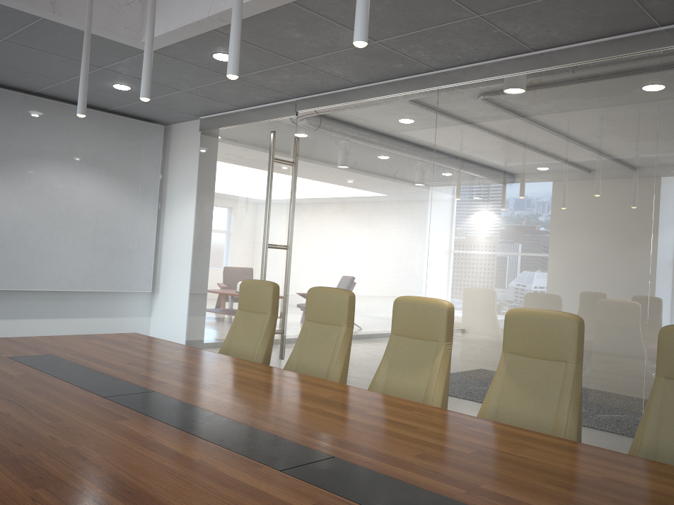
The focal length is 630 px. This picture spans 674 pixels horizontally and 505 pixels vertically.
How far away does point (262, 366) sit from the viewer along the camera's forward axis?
401 centimetres

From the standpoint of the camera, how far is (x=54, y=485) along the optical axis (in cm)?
178

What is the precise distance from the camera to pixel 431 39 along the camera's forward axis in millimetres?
5247

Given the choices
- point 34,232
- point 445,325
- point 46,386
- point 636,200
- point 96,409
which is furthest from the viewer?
point 34,232

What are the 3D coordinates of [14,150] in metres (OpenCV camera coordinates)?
(-4.02, -1.27, 7.77)

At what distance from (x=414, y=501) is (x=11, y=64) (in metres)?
6.80

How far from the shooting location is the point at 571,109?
16.9 ft

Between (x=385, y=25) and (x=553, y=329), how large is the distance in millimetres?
2890

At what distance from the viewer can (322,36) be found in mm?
5326

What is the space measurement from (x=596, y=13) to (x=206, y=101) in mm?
4849

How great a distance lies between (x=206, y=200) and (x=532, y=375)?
6116 millimetres

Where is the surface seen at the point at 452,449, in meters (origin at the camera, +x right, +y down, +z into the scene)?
(0.44, 0.76, 2.42)

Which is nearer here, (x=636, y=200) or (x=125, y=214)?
(x=636, y=200)

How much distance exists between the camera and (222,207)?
8.36 metres

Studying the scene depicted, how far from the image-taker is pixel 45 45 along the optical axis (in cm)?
606

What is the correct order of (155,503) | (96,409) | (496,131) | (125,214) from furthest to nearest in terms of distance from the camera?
(125,214)
(496,131)
(96,409)
(155,503)

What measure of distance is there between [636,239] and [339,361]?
8.04ft

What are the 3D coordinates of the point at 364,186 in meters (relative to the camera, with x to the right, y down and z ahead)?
(0.29, -0.70, 6.65)

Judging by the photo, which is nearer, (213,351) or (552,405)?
(552,405)

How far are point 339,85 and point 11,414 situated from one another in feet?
16.8

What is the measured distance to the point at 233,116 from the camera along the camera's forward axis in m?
8.27

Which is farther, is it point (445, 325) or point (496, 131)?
point (496, 131)

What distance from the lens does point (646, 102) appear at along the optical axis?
15.6ft
